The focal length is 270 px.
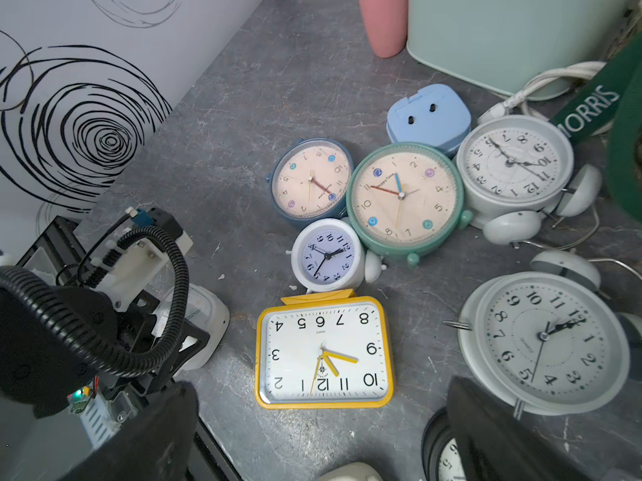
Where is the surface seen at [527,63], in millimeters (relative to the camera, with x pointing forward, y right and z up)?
(299, 231, 185)

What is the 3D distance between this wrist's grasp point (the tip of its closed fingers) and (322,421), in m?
0.24

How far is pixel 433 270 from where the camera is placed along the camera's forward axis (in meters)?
0.31

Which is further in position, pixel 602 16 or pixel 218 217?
pixel 218 217

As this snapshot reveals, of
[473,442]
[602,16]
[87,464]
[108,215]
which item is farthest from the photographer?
[108,215]

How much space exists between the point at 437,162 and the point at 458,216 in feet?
0.22

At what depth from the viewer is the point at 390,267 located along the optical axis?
32.8 centimetres

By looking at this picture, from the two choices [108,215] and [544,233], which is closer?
[544,233]

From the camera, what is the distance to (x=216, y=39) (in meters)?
0.65

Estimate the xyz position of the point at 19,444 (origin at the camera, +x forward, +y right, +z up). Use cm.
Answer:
(40.3, -45.0, -28.5)

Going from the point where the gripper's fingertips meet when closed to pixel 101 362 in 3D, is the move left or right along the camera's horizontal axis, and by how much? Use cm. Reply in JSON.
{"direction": "left", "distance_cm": 12.9}

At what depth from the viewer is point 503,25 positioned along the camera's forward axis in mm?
287

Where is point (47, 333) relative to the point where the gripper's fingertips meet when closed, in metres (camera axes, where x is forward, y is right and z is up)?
(0.050, -0.149, 0.003)

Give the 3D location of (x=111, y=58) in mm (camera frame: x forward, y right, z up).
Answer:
(524, -409, 332)

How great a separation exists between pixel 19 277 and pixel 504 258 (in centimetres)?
38.7

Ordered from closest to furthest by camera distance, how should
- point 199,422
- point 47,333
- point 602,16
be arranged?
point 47,333 < point 602,16 < point 199,422

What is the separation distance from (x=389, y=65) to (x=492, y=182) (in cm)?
27.0

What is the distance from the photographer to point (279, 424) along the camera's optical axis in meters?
0.31

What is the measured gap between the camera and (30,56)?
449 mm

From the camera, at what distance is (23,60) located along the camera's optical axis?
44.6 cm

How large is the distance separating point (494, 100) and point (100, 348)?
477mm

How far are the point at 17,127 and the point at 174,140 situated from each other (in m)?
0.25

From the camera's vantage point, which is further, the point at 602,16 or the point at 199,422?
the point at 199,422

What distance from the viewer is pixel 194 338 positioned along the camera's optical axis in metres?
0.31

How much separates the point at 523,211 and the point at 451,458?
213mm

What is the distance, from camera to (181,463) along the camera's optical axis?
0.09 m

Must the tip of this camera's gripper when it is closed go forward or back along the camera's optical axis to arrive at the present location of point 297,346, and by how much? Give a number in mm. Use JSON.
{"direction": "forward", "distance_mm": 205}
